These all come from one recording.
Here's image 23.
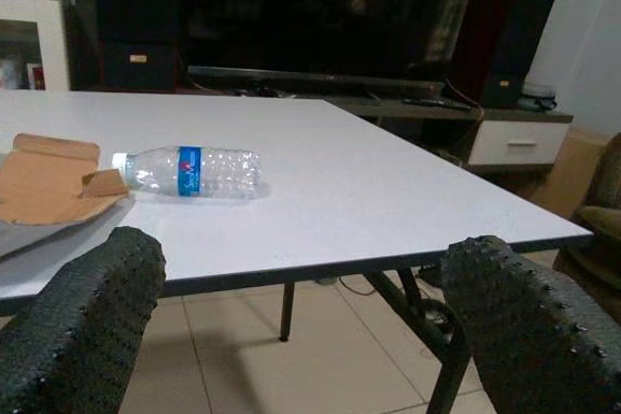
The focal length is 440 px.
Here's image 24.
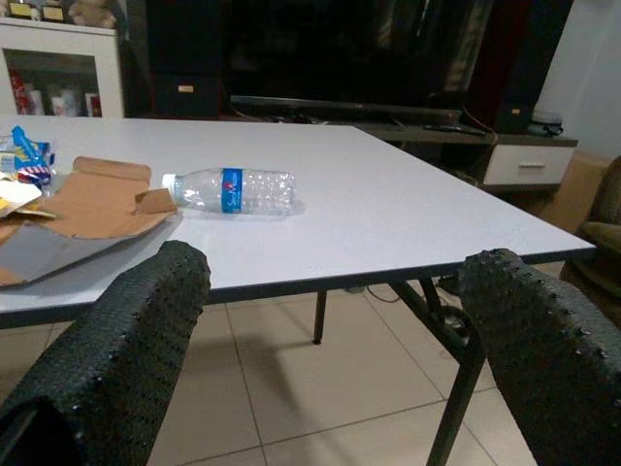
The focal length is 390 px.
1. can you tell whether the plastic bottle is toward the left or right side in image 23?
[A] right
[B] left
[B] left
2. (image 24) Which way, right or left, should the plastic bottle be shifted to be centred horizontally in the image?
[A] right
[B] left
[A] right
